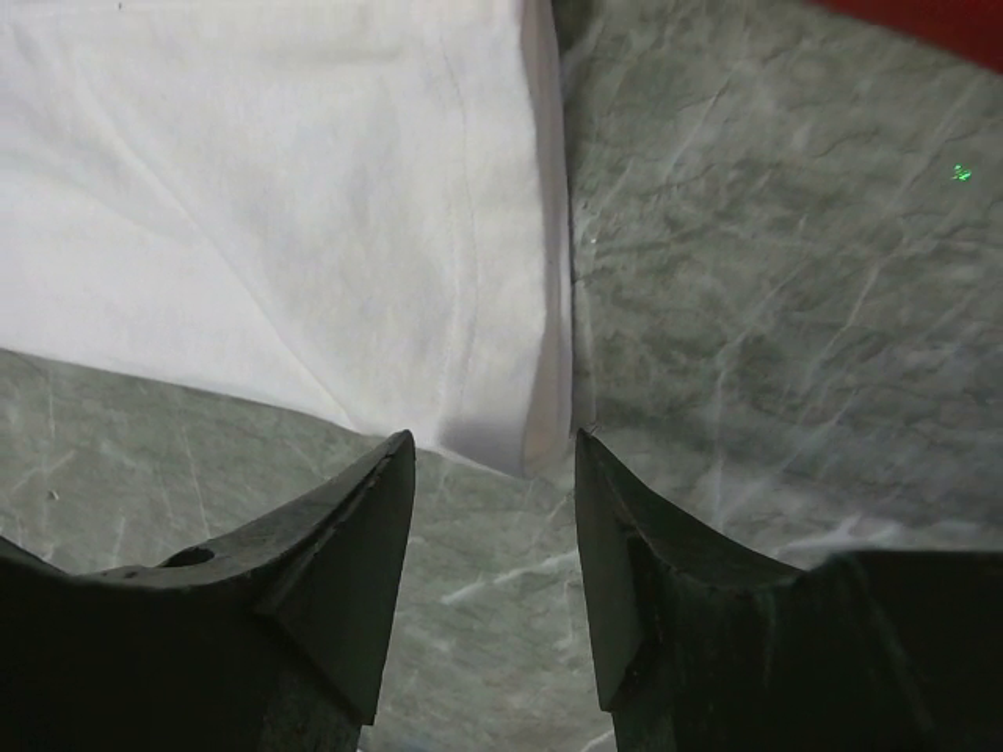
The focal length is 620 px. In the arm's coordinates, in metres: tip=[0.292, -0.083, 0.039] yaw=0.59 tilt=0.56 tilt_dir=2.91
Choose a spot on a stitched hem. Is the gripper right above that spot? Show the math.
Stitched hem: pixel (463, 235)
Spot straight below the gripper: (517, 418)
Offset right in the image ≈ -0.016 m
Offset up in the image ≈ 0.046 m
Image right, in the arm's axes = (cos(yaw), sin(yaw)) = (cos(0.59), sin(0.59)) = (0.831, 0.556)
Image up, in the arm's axes = (-sin(yaw), cos(yaw)) = (-0.556, 0.831)
Move = offset right · image right + offset up · image up = -0.016 · (0.831, 0.556) + 0.046 · (-0.556, 0.831) = (-0.039, 0.029) m
Goal = tip + move = (0.292, -0.083) + (-0.039, 0.029) = (0.253, -0.054) m
Length of the move = √((-0.039)² + 0.029²) = 0.049 m
Lined up (within 0.02 m)? 0.049 ≥ 0.02, so no
